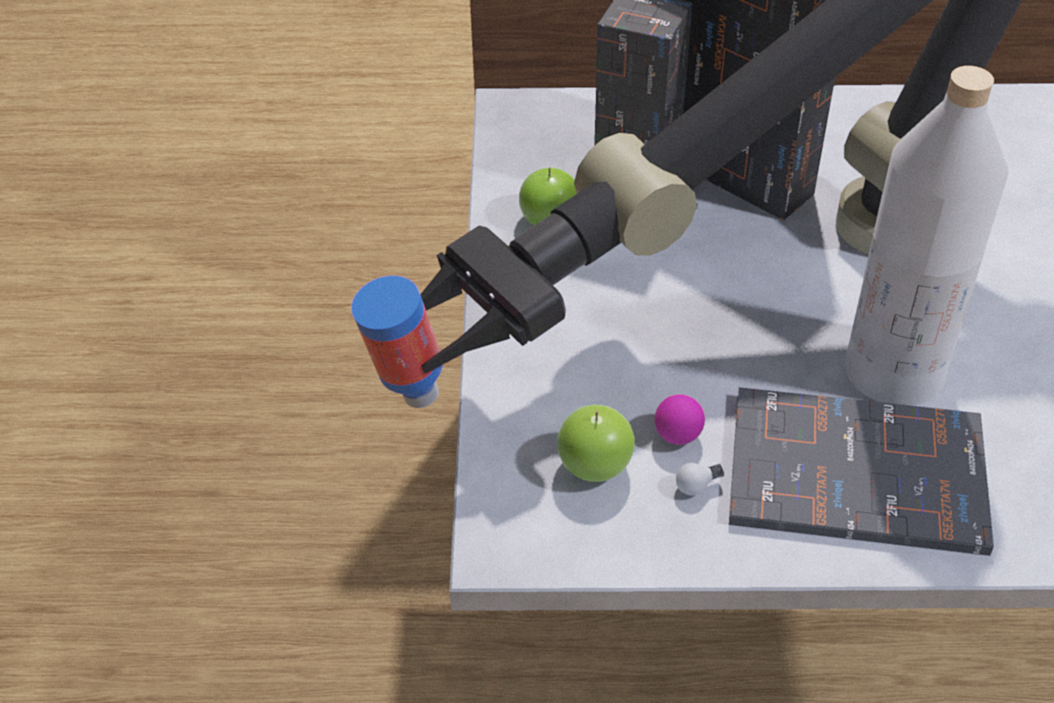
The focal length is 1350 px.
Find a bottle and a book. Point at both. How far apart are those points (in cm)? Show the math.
Bottle: pixel (398, 337), depth ~ 103.7 cm
Book: pixel (860, 471), depth ~ 111.3 cm
Difference in the image plane ~ 39.0 cm
Depth difference = 111.3 - 103.7 = 7.6 cm
Straight-line distance = sqrt(difference in the image plane**2 + depth difference**2) = sqrt(39.0**2 + 7.6**2) = 39.7 cm
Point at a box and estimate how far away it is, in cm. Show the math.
Position in the image: (641, 67)
Edges: (596, 72), (686, 74)
Apparent span = sqrt((686 - 596)**2 + (74 - 72)**2) = 90 px
True span ~ 8.9 cm
Distance from the camera = focal length * true span / apparent span = 1350 * 8.9 / 90 = 133.5 cm
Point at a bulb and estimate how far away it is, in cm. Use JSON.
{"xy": [697, 477], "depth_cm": 109.6}
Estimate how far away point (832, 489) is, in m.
1.10
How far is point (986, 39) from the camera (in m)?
1.18
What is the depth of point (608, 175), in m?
1.13
